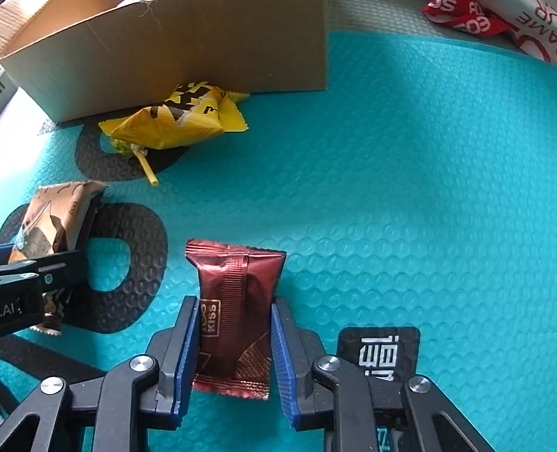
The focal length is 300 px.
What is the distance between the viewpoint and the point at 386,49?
19.2 centimetres

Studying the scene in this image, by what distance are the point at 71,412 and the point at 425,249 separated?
0.152 metres

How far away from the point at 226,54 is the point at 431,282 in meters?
0.160

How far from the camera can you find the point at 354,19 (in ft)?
0.725

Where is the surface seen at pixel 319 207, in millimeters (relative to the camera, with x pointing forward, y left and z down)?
(149, -20, -9)

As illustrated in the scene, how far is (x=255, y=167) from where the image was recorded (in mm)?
162

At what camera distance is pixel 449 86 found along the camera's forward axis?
0.173 meters

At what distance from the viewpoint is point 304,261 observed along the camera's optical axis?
0.456ft

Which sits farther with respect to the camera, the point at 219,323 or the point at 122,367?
the point at 219,323

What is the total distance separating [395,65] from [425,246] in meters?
0.133

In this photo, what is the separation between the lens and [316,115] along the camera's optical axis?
0.563ft

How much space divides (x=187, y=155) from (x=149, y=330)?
103 millimetres

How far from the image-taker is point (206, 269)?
0.113m

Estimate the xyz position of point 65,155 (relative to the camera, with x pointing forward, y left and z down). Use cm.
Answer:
(18.5, 16.1, -5.5)

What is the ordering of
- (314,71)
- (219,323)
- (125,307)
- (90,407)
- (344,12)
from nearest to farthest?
(90,407)
(219,323)
(125,307)
(314,71)
(344,12)

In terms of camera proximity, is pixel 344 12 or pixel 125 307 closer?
pixel 125 307

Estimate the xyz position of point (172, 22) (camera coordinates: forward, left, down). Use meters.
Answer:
(0.124, 0.051, -0.106)

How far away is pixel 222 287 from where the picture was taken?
11.2 centimetres

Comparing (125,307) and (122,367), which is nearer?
(122,367)

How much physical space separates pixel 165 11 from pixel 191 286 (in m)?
0.140

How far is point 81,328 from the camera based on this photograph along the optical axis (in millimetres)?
139

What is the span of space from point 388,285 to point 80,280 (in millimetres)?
158

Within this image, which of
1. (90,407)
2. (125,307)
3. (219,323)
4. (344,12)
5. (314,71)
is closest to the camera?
(90,407)
